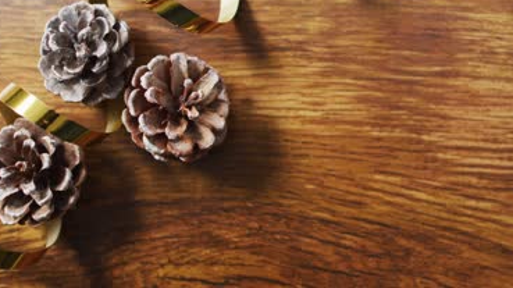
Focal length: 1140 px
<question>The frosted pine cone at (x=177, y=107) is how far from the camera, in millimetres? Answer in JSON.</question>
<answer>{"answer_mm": 526}</answer>
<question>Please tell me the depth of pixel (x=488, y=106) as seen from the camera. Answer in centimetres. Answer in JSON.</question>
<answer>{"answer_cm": 53.7}</answer>
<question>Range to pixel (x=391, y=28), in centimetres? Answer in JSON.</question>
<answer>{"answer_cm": 54.8}</answer>
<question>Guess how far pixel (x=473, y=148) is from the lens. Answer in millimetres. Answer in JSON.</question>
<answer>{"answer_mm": 535}</answer>
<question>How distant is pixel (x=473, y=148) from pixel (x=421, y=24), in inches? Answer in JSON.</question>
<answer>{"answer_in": 2.5}</answer>
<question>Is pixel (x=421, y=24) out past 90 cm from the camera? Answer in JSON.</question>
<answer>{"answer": false}</answer>
